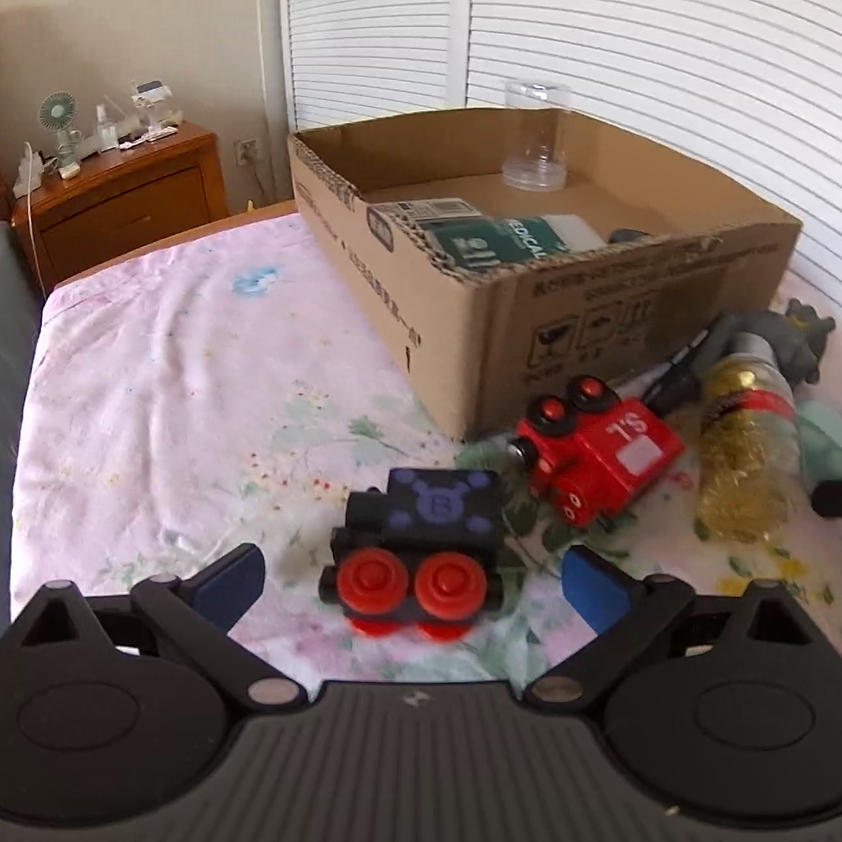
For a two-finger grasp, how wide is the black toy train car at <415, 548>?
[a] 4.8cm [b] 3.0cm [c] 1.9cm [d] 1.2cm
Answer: [a]
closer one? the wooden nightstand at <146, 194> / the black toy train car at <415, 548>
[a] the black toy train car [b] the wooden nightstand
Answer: [a]
